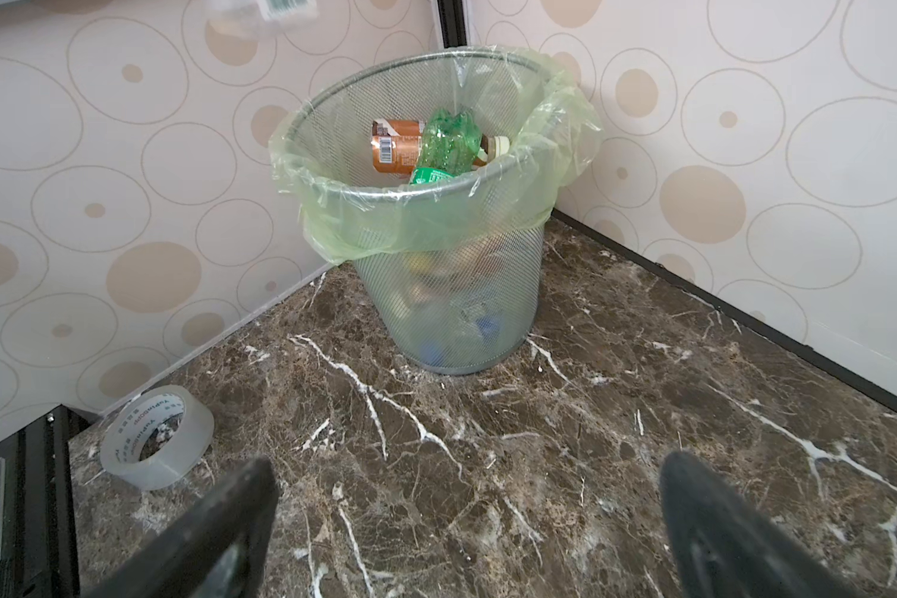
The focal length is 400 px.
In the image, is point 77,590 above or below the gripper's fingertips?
below
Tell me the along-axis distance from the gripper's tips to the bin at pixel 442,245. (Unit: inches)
9.2 in
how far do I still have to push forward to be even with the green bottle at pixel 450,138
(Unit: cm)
38.5 cm
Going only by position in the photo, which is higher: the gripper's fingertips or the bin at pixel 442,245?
the bin at pixel 442,245
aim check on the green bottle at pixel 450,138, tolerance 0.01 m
no
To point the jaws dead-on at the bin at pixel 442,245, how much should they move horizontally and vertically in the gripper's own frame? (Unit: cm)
left: 2.2 cm, down: 5.7 cm
